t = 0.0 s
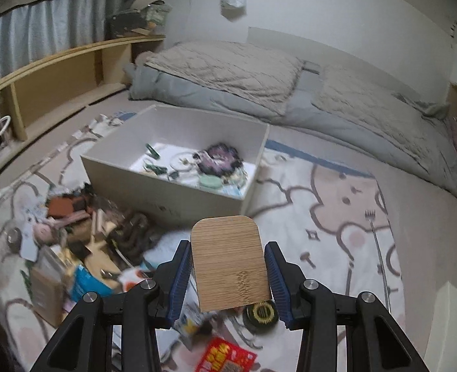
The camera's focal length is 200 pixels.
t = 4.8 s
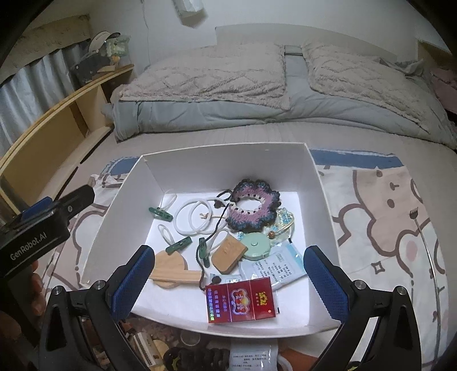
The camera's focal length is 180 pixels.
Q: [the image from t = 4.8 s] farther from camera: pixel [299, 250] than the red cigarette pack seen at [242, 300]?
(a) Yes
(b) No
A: (a)
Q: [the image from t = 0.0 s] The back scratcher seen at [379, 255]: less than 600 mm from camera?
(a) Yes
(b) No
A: (a)
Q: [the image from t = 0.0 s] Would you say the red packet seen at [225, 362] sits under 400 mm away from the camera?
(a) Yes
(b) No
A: (a)
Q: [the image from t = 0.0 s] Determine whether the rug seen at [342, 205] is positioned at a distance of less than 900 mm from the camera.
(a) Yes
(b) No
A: (a)
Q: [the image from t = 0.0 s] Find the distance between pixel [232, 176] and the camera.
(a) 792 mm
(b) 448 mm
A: (b)
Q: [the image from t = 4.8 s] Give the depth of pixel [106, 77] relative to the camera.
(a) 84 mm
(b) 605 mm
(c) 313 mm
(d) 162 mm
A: (b)
